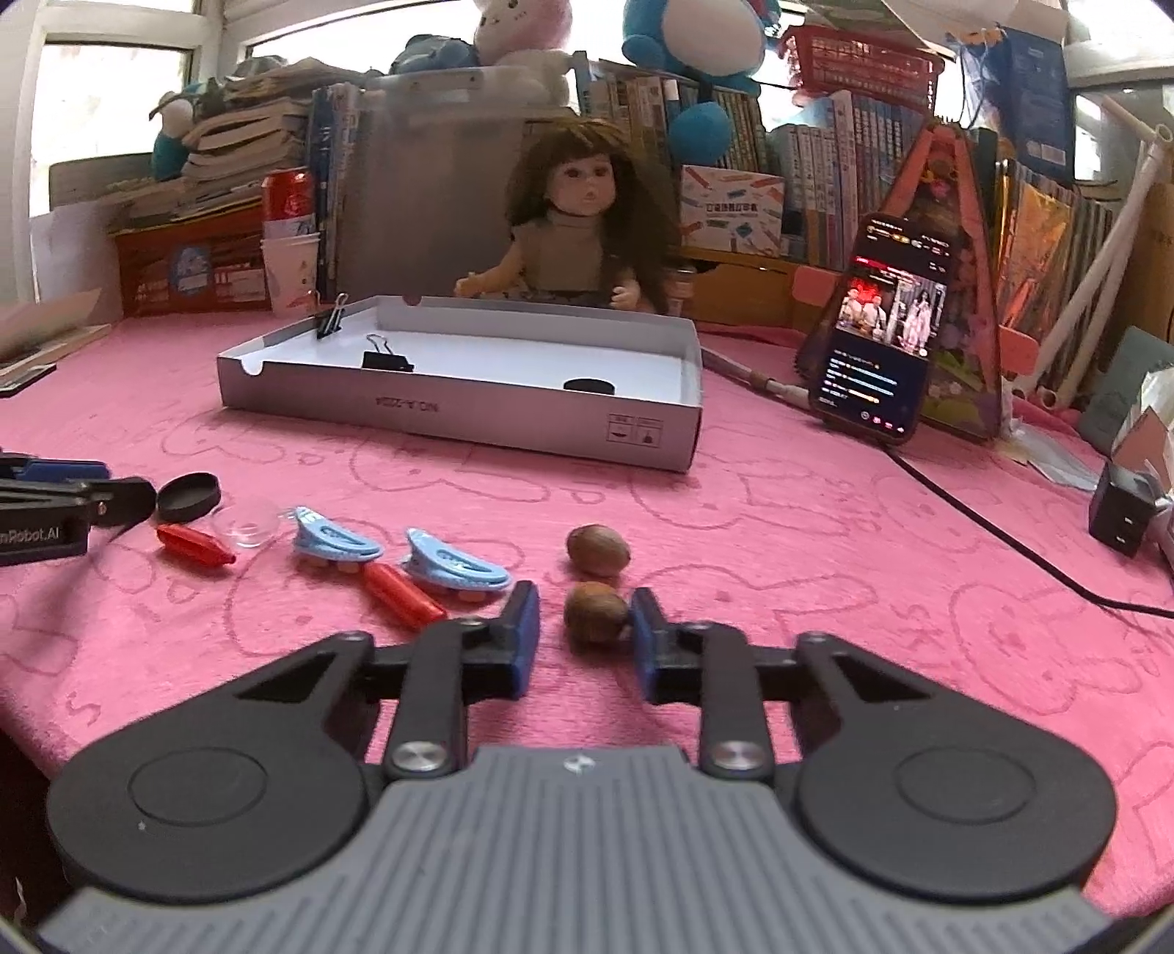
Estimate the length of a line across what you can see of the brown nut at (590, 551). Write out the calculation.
Actual span ≈ 2.2 cm
Edges: (567, 551), (629, 551)
Span in the image = 629 - 567 = 62 px
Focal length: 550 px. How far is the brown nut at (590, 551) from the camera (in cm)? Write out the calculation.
Depth = focal length × actual span / span in the image = 550 × 2.2 / 62 = 19.5 cm
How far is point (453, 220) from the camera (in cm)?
60.0
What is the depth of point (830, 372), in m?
0.35
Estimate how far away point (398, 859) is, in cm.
3.9
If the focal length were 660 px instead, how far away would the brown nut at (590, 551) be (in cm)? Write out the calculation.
Depth = focal length × actual span / span in the image = 660 × 2.2 / 62 = 23.4 cm
